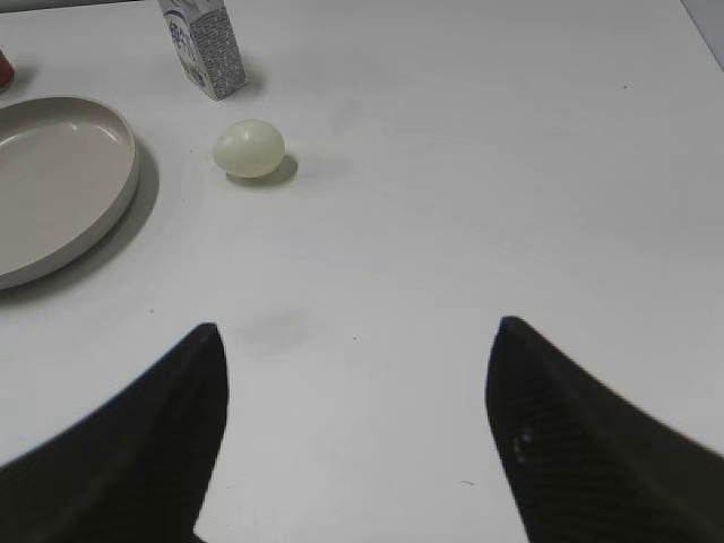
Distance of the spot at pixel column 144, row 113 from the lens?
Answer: 52.9 centimeters
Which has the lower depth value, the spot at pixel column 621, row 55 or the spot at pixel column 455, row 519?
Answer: the spot at pixel column 455, row 519
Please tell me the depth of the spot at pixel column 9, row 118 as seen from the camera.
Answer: 50.5 centimeters
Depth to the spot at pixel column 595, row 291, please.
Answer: 36.1 centimeters
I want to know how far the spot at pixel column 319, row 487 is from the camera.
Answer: 31.6 centimeters
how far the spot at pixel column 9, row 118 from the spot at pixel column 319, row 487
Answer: 43.3 centimeters
